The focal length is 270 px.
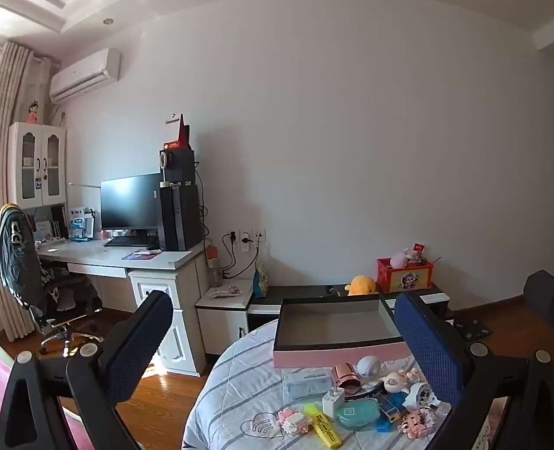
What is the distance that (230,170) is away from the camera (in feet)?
5.607

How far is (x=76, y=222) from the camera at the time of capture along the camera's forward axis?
6.077 feet

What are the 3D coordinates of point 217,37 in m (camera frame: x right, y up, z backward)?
(-0.446, 1.371, -1.582)

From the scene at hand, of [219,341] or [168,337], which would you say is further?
[219,341]

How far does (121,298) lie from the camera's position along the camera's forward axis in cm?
199.3

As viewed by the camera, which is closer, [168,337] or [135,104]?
[168,337]

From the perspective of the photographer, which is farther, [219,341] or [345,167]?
[345,167]

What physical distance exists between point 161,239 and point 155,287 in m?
0.302

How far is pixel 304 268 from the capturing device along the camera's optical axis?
175.5cm

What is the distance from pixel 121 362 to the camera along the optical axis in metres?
0.071

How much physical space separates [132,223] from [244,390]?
1.573m

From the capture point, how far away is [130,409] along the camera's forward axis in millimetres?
1007

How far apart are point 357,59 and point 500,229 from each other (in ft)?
5.569

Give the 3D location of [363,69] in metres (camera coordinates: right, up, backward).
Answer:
(0.584, 1.055, -1.531)

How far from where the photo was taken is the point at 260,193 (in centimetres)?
171.1

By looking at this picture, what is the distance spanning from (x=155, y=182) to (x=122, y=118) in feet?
2.347

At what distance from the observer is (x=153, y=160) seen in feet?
5.755
